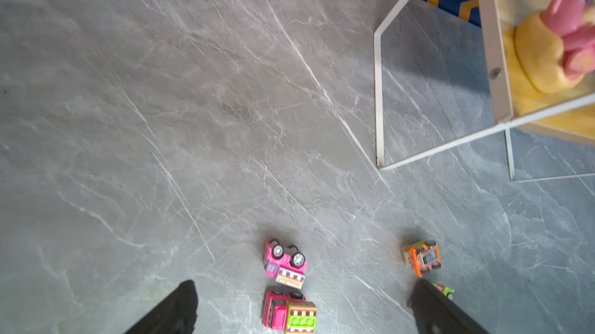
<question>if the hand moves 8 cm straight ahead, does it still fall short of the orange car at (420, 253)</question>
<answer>yes</answer>
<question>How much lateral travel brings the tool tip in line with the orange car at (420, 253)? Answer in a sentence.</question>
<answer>The lateral shift required before the jaws line up with the orange car at (420, 253) is 5.6 in to the right.</answer>
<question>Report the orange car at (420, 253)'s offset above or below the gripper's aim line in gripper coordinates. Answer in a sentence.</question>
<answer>The TCP, moving up or down in the gripper's own frame to center on the orange car at (420, 253), needs to go 4.9 in down.</answer>
